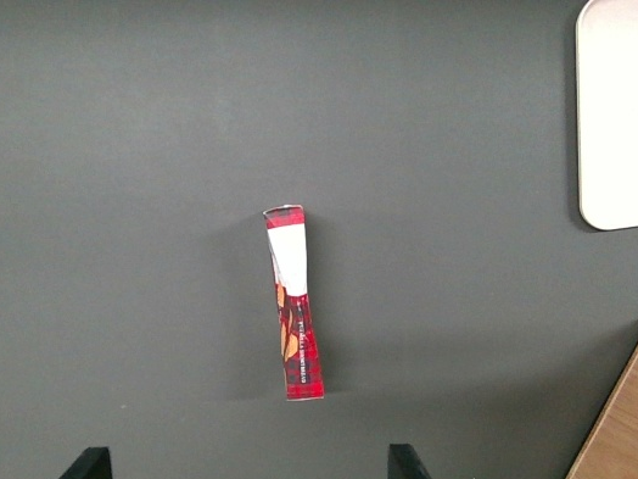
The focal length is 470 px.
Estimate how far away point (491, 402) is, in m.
0.62
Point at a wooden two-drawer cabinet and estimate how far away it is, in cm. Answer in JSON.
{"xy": [620, 475], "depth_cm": 54.7}
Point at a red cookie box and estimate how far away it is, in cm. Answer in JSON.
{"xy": [296, 305], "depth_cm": 50.2}
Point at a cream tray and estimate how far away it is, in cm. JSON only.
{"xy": [625, 110], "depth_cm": 54.7}
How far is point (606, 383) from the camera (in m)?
0.61
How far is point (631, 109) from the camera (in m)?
0.55
